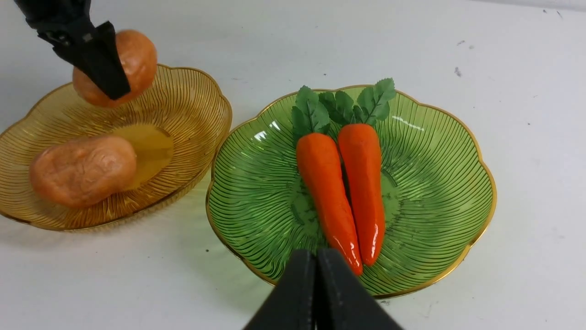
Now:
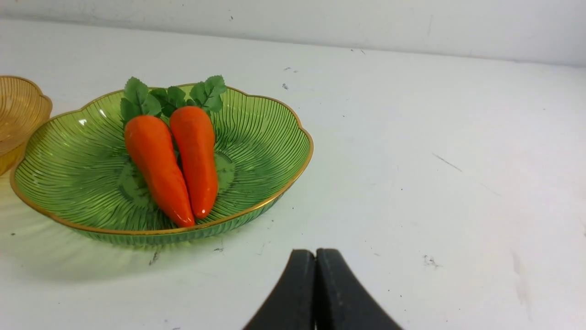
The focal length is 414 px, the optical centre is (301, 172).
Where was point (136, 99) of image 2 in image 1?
[306, 109]
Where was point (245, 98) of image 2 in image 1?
[416, 106]
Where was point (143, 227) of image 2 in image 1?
hidden
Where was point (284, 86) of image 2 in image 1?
[457, 71]
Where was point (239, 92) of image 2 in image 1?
[410, 99]
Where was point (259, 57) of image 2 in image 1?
[428, 22]
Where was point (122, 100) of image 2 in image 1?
[293, 108]
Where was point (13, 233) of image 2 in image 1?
[207, 250]
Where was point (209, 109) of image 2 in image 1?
[376, 118]
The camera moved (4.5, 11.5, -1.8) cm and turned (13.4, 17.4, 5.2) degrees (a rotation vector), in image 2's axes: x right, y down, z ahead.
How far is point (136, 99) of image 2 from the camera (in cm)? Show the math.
Match in image 1: (306, 109)
Lens distortion: small
With the camera's turn undone = (306, 109) rotated by (-13.4, -17.4, -5.2) degrees = (175, 212)
Parallax in y = 212 - 99 = 113 px
Pixels from centre = 212 - 172 = 40 px
Depth = (focal length * move down - pixels from centre * move ahead) / parallax = (414 * 11.5 - 40 * (-1.8)) / 113 = (4761 - (-72)) / 113 = 4833 / 113 = 42.8 cm
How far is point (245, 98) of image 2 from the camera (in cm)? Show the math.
Match in image 1: (416, 106)
Lens distortion: small
With the camera's turn undone = (416, 106) rotated by (-13.4, -17.4, -5.2) degrees = (285, 201)
Parallax in y = 201 - 98 = 103 px
Pixels from centre = 201 - 172 = 29 px
Depth = (focal length * move down - pixels from centre * move ahead) / parallax = (414 * 11.5 - 29 * (-1.8)) / 103 = (4761 - (-52.2)) / 103 = 4813.2 / 103 = 46.7 cm
